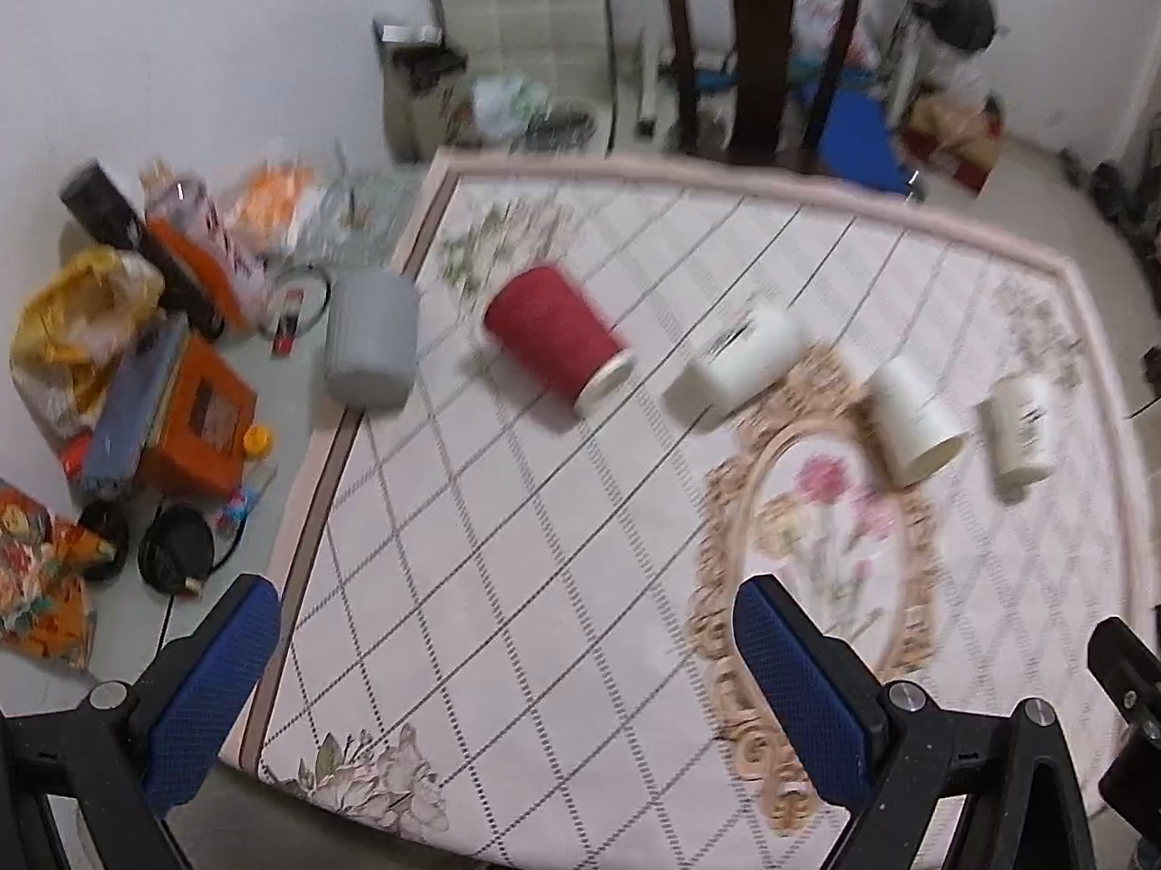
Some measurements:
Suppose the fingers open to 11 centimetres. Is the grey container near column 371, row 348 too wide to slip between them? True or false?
False
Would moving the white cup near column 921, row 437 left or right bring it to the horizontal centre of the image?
Left
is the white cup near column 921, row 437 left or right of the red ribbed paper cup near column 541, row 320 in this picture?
Right
